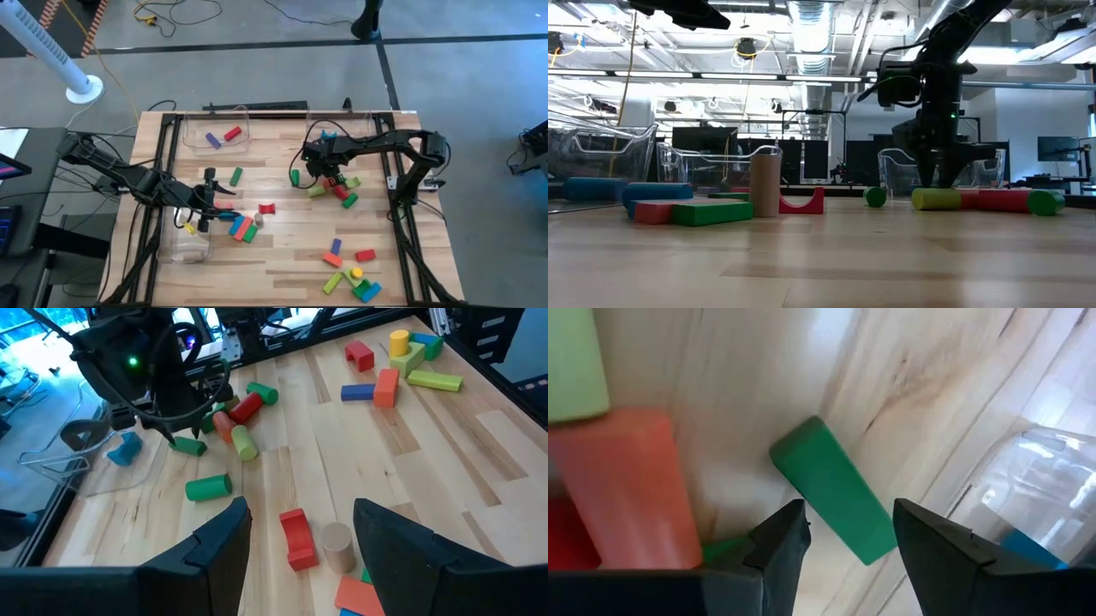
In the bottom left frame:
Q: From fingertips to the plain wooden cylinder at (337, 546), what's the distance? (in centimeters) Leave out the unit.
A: 16.2
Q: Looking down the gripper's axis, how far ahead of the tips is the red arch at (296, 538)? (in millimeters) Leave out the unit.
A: 179
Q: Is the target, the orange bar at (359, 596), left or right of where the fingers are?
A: right
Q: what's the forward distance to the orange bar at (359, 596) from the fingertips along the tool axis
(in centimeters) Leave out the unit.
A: 10.9
